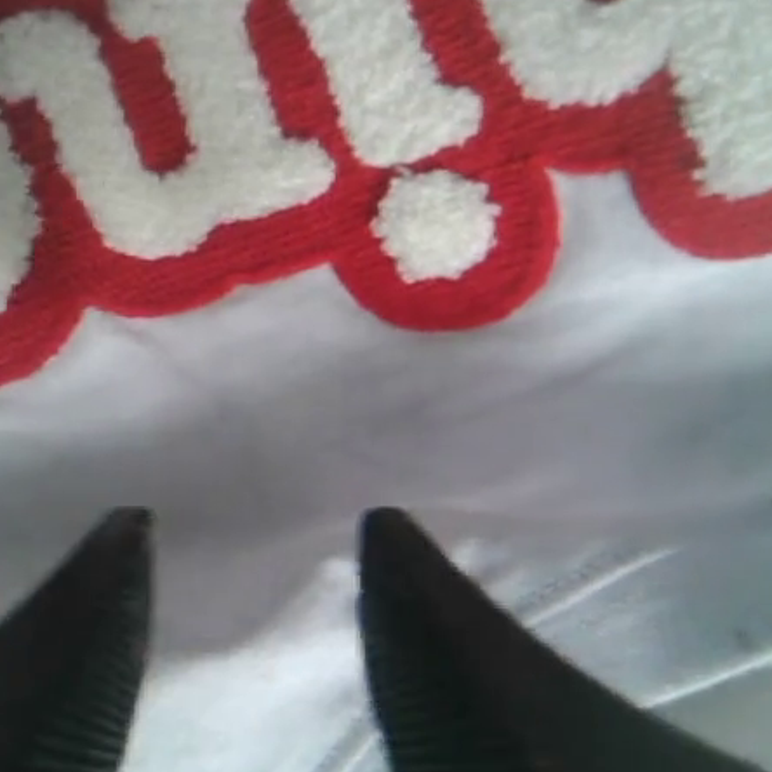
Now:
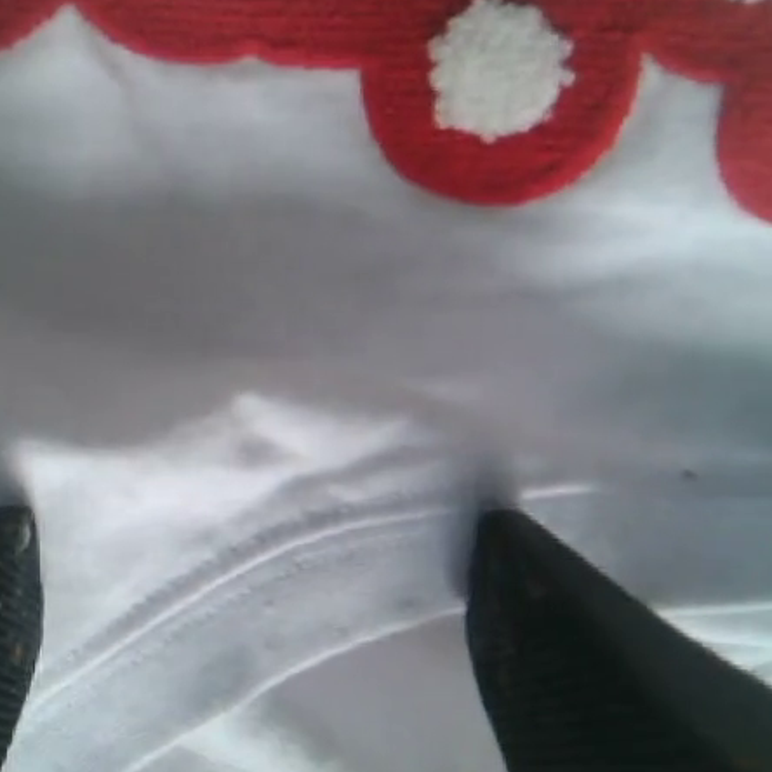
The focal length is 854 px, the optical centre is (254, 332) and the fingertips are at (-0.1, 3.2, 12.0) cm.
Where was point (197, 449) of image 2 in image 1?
[308, 620]
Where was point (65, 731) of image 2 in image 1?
out of view
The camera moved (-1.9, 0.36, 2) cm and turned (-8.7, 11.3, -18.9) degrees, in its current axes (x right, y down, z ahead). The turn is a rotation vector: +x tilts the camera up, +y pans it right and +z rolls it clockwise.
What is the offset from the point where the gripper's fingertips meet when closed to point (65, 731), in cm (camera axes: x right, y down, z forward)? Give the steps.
In image 1: out of view, so can't triangulate
Depth ~ 13.1 cm
Right of the camera = (x - centre x) * depth / focal length = (65 - 254) * 13.1 / 854 = -2.9 cm
Down from the camera = (y - centre y) * depth / focal length = (731 - 332) * 13.1 / 854 = 6.1 cm
From the fingertips = (right, down, depth) - fingertips = (-2.9, 6.1, 13.1) - (-0.1, 3.2, 12.0) = (-2.8, 2.9, 1.1) cm
Would the fingertips close on that exact spot? no
